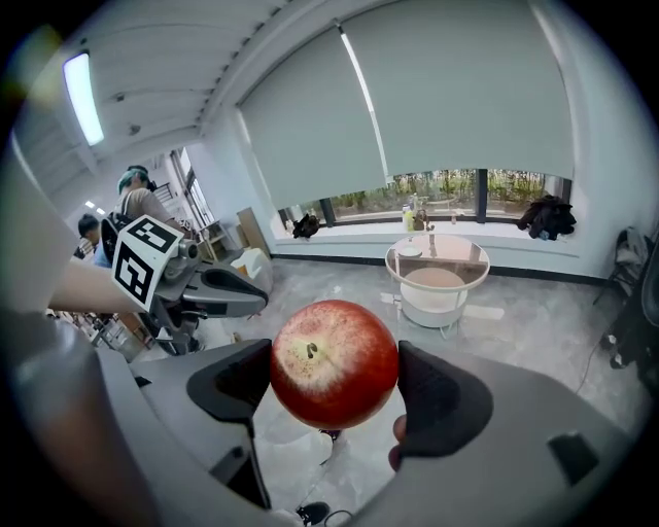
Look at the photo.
Estimate the camera's range to the point at 245,236. (Unit: feet) -> 10.4 feet
How far do you reckon the point at 245,243 is from the point at 245,236 in feet? -> 0.6 feet
Can you tell how far the point at 245,243 is from the camera in feet? -> 10.8 feet
What's the depth to the point at 209,299 in feet? -> 0.5 feet
How far into the scene is the point at 316,126, counting from the camera in feet? -> 4.6 feet
Range to the point at 193,208 in feet? -> 17.0 feet
Estimate the camera's range to the point at 290,148. (Unit: feet) -> 5.6 feet
Tell me how far into the scene the point at 245,260 sits, measured from the camera. (Unit: feet) -> 6.9 feet
